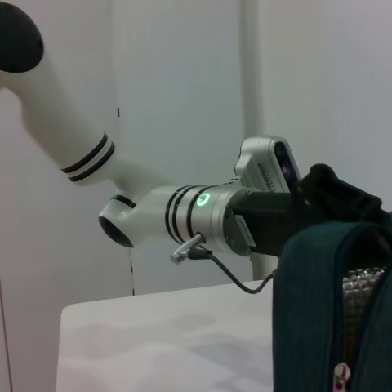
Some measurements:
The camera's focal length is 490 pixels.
Depth check: is the surface at 133,274 in front of the surface at 363,84 from the camera's point of view?
=> No
Depth check: is the surface at 270,30 in front of the surface at 260,214 from the camera's point of view?
=> No
Depth check: is the surface at 176,213 in front of the surface at 213,277 from the camera's point of view?
=> Yes
Range to the surface at 18,156 (metres)? Round it.
=> 1.5 meters
